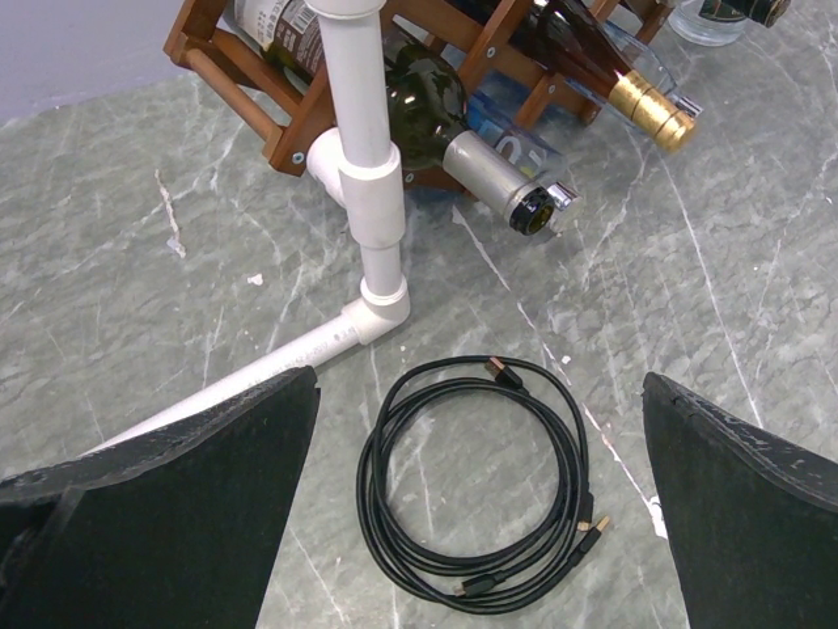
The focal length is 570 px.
Operator: Do you know how far the fingertips are from the wine rack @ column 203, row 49, in inches?
Robot: That's about 13.2 inches.
Operator: Guess how far the gold cap @ column 635, row 97 is from the lens. Measure in inches.
Robot: The depth is 16.0 inches.
Operator: what sideways move puts the gripper in line with the gold cap @ column 635, row 97, in inches?
Robot: Probably 3.9 inches to the right.
